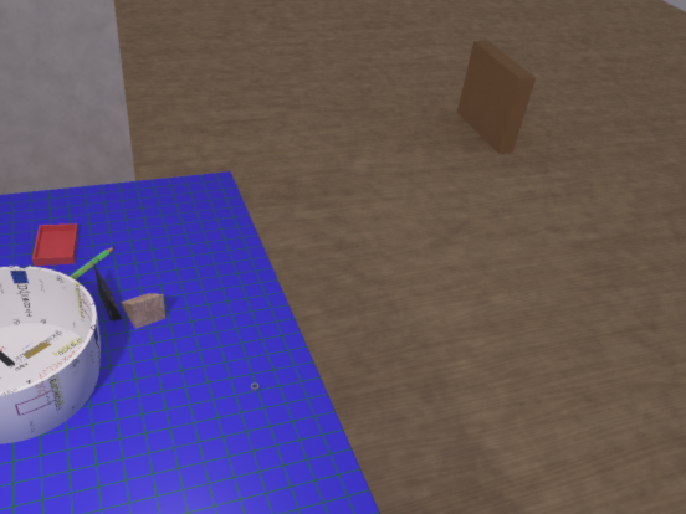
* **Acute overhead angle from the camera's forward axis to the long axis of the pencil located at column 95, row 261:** 22 deg
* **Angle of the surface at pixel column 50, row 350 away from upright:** 90 deg
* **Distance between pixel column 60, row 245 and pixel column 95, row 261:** 3 in
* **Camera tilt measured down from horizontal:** 38 deg
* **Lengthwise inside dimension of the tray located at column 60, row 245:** 3 in
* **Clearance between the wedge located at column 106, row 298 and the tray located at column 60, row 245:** 3 in
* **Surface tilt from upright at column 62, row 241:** 90 deg
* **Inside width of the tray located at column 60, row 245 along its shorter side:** 2 in
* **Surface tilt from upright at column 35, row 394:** 1 deg
